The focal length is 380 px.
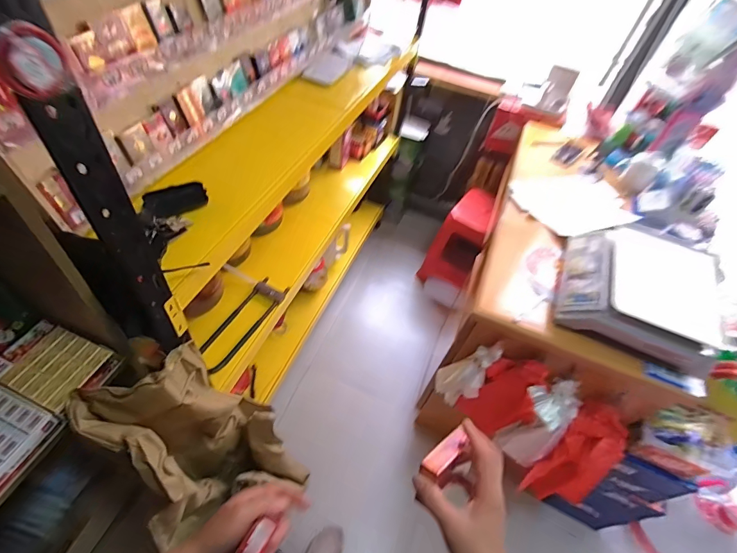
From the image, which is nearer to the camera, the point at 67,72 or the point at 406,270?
the point at 67,72

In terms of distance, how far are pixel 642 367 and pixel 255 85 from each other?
1.179 m

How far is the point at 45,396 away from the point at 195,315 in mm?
467

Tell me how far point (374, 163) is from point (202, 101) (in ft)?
3.201

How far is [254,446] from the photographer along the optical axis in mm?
918

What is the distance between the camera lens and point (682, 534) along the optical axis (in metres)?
1.222

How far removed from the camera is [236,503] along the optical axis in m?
0.415

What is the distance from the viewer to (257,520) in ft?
1.326

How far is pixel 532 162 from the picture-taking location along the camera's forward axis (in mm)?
1467

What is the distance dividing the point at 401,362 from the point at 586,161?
119.0 centimetres

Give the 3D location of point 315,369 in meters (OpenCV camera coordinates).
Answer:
(-0.256, 0.438, 1.767)

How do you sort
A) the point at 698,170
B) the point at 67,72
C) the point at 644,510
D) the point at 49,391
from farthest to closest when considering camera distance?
the point at 698,170
the point at 644,510
the point at 49,391
the point at 67,72

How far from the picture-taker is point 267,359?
152.0 cm

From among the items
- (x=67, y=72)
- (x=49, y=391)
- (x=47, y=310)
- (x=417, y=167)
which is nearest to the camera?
(x=67, y=72)

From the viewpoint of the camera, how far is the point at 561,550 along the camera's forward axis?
4.450ft

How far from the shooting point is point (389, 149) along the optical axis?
5.886ft

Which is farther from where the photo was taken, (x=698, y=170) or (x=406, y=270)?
(x=406, y=270)

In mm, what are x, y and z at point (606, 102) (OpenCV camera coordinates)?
(1008, -738, 1673)

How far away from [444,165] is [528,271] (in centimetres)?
155.4

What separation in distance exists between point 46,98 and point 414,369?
5.939 ft

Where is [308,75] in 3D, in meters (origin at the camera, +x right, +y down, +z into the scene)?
(-0.179, -0.595, 1.117)

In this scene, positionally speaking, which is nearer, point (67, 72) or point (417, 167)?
point (67, 72)

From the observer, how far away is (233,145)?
2.853 ft
